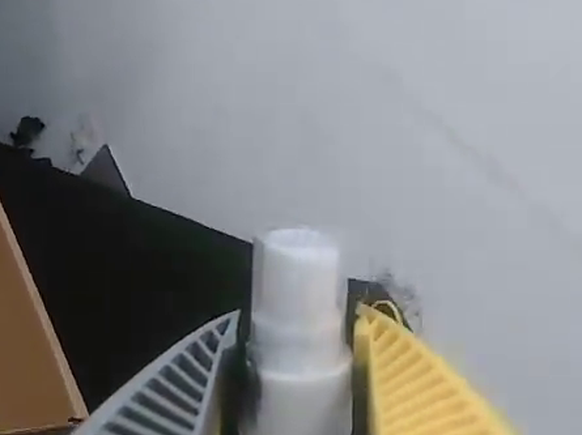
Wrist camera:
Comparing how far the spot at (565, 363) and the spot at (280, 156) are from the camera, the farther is the spot at (280, 156).
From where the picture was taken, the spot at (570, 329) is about 70 cm away.
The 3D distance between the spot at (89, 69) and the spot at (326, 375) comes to 143 cm.
